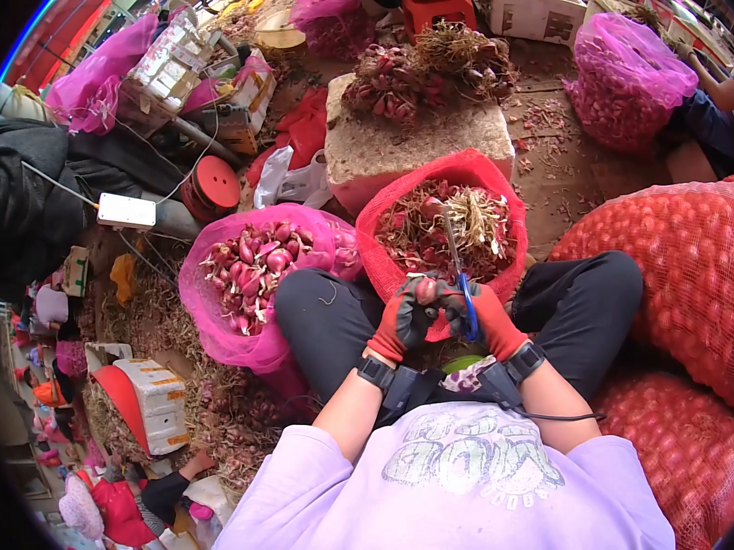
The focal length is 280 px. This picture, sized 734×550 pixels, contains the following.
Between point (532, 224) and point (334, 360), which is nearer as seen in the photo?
point (334, 360)

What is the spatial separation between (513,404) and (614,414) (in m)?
0.32

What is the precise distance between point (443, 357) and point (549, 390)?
53.0cm

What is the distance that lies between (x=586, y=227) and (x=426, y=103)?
0.53 metres

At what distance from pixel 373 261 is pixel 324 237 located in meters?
0.11

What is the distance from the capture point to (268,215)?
59.4 cm

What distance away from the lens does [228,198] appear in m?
1.06

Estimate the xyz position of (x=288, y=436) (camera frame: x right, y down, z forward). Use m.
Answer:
(-0.104, 0.207, 0.310)

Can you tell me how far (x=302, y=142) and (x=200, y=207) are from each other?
489mm

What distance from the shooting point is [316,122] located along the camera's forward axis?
102.3 centimetres

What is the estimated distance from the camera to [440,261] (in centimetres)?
55.1

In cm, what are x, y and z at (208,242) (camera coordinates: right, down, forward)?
(-35.9, -7.0, 56.0)

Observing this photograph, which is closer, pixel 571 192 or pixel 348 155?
pixel 348 155

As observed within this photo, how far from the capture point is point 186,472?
88.8cm

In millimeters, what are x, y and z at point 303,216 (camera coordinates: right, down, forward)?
(-139, -127, 596)

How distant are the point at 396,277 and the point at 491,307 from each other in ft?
0.73

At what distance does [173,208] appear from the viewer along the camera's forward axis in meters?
0.90

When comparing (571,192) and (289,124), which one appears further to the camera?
(289,124)

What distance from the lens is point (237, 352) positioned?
0.49 meters

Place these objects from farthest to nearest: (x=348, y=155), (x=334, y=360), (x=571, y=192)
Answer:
(x=571, y=192) > (x=348, y=155) > (x=334, y=360)

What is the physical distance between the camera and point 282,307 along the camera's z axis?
47.3 centimetres

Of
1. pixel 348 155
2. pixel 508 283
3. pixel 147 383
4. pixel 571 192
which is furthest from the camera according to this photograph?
pixel 147 383

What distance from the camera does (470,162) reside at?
0.54 meters
